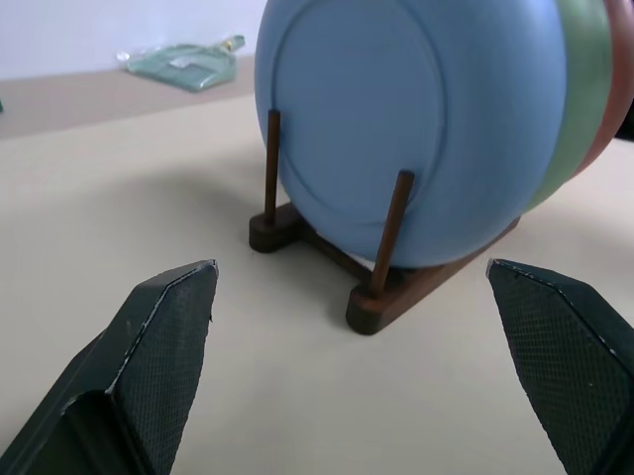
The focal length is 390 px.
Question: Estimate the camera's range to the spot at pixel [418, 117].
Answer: I'd estimate 168 mm.

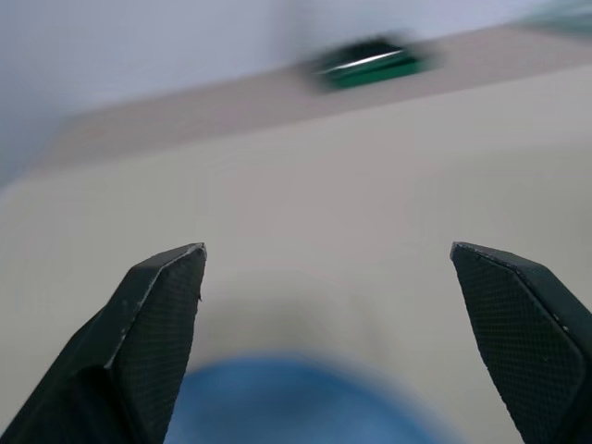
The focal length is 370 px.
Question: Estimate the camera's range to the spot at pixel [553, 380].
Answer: I'd estimate 62 mm.

